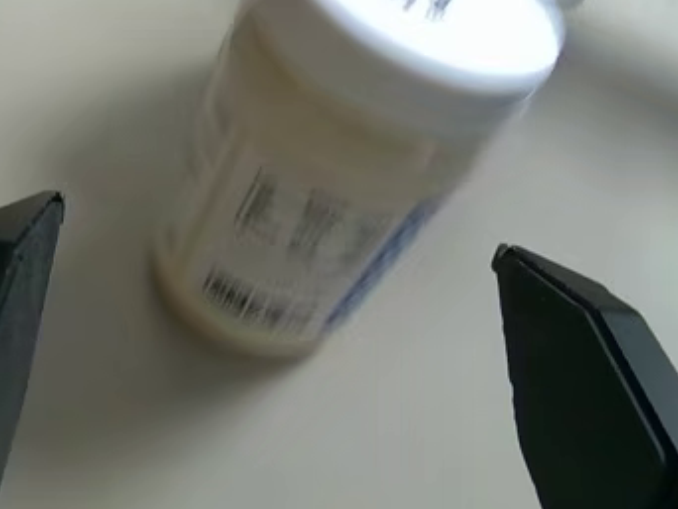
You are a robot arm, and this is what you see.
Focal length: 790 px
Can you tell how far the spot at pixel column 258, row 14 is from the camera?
About 13.9 centimetres.
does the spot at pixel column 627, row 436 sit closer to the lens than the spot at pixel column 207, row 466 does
Yes.
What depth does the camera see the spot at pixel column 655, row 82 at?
About 33.9 centimetres.
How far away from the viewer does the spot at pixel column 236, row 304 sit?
About 16.9 centimetres.
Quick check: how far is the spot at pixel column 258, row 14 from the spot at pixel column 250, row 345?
About 7.4 centimetres.
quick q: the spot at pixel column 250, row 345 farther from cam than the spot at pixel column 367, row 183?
Yes.
